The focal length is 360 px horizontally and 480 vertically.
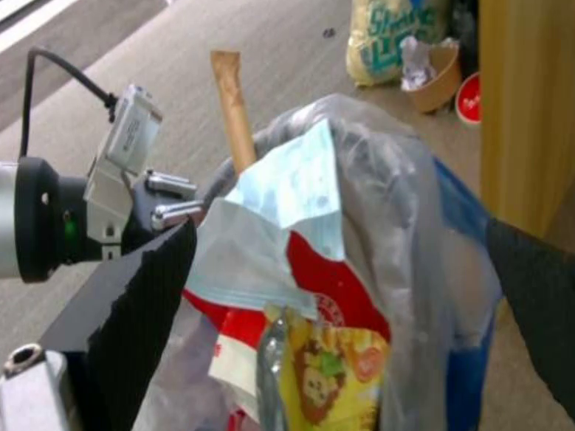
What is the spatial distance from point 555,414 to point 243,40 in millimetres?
1603

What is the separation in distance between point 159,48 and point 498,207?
1.998 m

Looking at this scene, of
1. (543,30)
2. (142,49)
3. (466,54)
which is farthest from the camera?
(142,49)

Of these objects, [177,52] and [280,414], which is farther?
[177,52]

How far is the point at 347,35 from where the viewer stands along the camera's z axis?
135.9 centimetres

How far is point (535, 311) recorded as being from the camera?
3.66 inches

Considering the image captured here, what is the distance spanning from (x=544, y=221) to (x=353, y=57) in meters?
0.650

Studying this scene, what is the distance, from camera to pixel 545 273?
0.088m

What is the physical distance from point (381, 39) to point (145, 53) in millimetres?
1530

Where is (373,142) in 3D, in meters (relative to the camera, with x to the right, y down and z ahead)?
(0.047, -0.029, 0.192)

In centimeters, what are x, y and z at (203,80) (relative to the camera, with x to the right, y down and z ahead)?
(-35.8, -43.4, 159.2)

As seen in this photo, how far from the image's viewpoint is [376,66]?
100.2 centimetres

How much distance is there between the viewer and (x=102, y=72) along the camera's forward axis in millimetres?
2059

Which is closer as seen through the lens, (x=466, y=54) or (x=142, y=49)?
(x=466, y=54)

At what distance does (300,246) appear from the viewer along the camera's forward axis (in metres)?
0.185

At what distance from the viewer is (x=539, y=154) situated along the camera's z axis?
454 mm

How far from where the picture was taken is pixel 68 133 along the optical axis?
1.623 meters

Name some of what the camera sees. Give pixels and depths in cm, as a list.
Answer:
- yellow printed snack packet [332,381]: 18.8 cm
